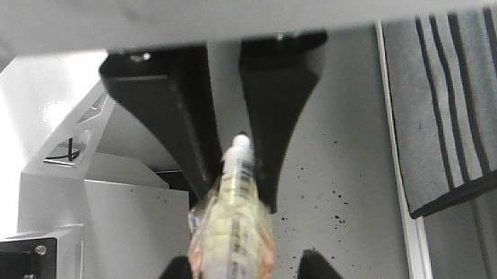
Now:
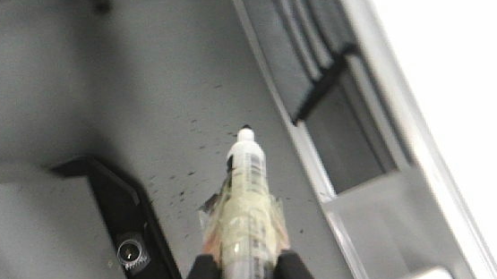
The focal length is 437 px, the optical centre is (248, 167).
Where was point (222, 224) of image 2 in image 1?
moved
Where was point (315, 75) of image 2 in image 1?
[456, 181]
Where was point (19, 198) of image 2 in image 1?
[128, 200]
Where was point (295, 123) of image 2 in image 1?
[413, 216]
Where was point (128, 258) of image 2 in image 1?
out of view
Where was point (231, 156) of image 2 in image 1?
moved
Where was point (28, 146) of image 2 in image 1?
[149, 147]
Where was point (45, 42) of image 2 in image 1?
hidden
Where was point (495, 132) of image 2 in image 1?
out of view
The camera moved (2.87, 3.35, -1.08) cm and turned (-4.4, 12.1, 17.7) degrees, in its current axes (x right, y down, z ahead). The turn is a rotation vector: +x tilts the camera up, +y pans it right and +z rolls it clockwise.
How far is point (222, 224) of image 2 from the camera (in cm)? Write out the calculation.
In image 1: it moved, so can't triangulate
Depth by eye ≈ 12.6 cm
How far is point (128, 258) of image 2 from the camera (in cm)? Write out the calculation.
In image 1: out of view, so can't triangulate
Depth by eye ≈ 91.1 cm
